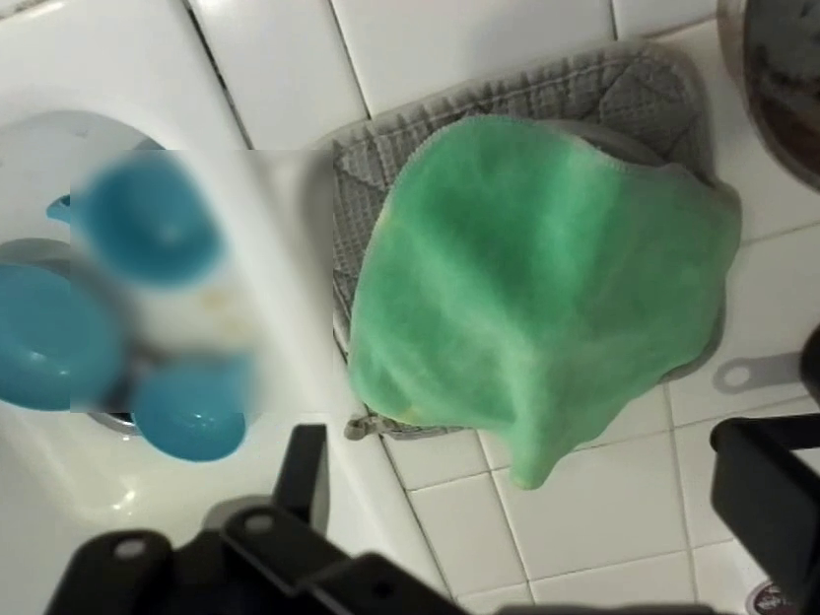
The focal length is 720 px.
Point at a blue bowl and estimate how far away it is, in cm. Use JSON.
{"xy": [29, 333], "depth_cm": 59.3}
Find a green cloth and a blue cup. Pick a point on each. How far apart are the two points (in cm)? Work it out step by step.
Green cloth: pixel (550, 252), depth ≈ 30.3 cm
Blue cup: pixel (138, 215), depth ≈ 52.2 cm
Offset in the image plane ≈ 25.6 cm
Depth offset = 52.2 - 30.3 = 21.9 cm
Distance = sqrt(offset in the image plane^2 + depth offset^2) = sqrt(25.6^2 + 21.9^2) = 33.7 cm
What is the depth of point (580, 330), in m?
0.313
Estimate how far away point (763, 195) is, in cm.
34.5
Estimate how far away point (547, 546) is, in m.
0.488
